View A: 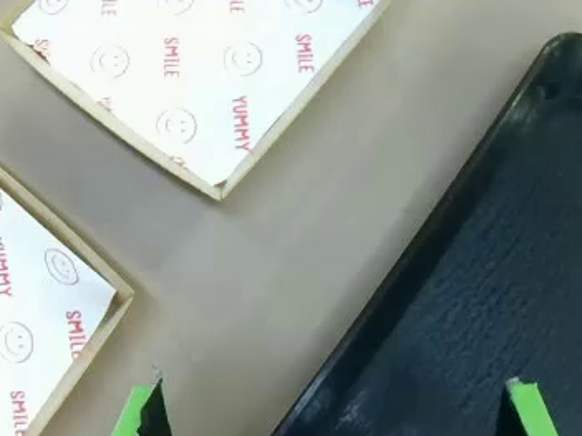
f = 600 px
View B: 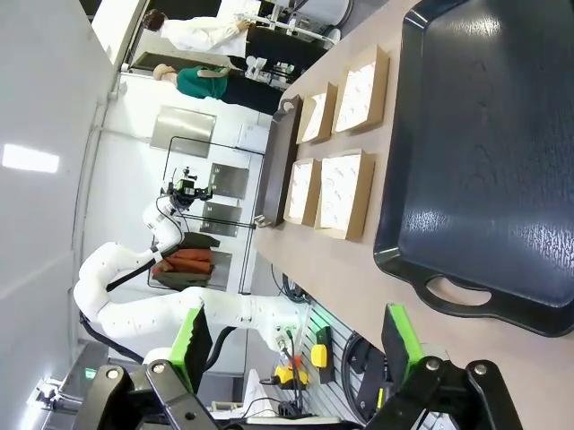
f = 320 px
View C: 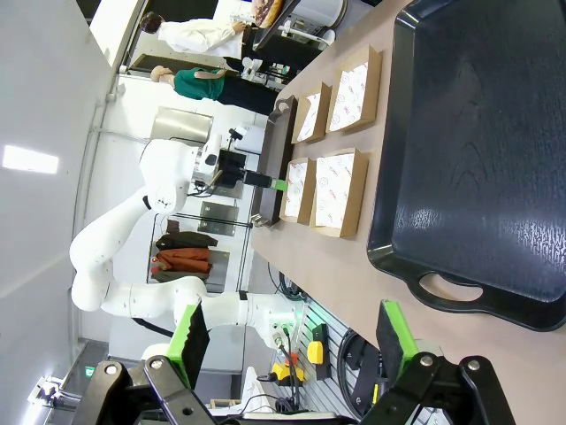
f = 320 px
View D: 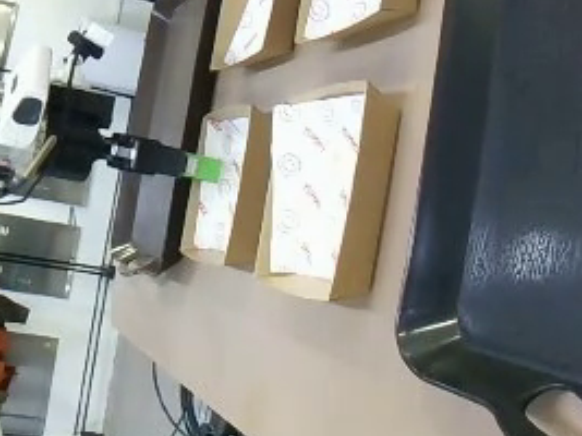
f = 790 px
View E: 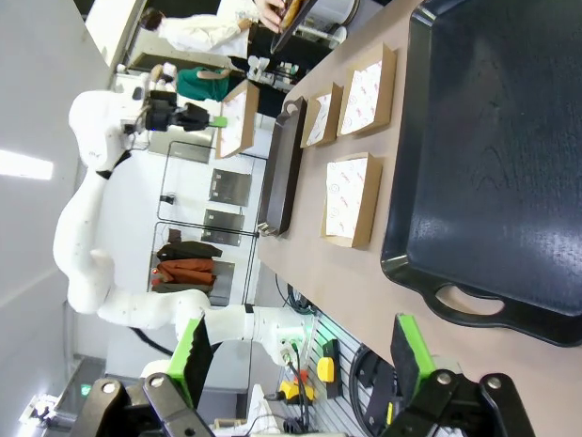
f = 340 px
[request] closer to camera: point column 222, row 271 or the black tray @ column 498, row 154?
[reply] the black tray @ column 498, row 154
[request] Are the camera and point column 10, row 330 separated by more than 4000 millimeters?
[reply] no
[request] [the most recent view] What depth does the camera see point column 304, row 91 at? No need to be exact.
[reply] about 970 millimeters
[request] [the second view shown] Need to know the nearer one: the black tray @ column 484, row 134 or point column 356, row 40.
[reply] the black tray @ column 484, row 134
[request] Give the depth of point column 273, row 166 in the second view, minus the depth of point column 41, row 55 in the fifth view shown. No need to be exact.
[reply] -850 millimeters
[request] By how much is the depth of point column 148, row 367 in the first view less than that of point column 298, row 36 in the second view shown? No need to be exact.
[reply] 2633 millimeters
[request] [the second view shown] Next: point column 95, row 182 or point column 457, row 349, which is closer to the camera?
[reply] point column 457, row 349
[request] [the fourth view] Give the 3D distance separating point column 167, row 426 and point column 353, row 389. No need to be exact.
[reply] about 2805 millimeters
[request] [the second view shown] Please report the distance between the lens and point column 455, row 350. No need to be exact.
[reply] about 287 millimeters
